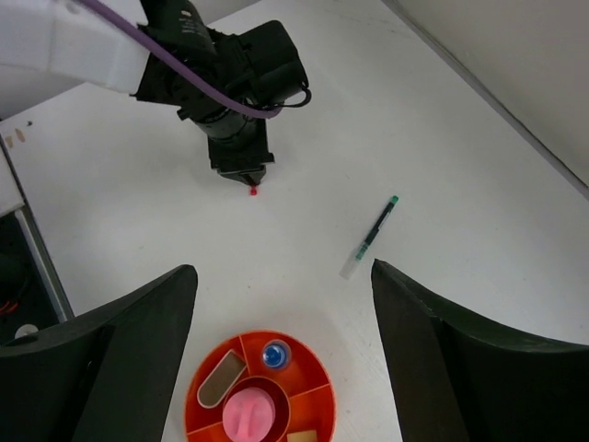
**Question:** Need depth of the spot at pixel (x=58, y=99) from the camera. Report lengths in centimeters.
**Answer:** ~60.7 centimeters

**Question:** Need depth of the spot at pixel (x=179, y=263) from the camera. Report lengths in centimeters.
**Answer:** ~50.2 centimeters

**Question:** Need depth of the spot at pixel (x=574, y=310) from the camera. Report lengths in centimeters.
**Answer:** ~47.0 centimeters

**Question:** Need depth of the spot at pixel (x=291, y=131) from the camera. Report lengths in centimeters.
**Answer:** ~57.6 centimeters

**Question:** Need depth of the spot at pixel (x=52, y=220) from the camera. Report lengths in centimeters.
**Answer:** ~52.9 centimeters

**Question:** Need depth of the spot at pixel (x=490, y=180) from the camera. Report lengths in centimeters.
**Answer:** ~53.9 centimeters

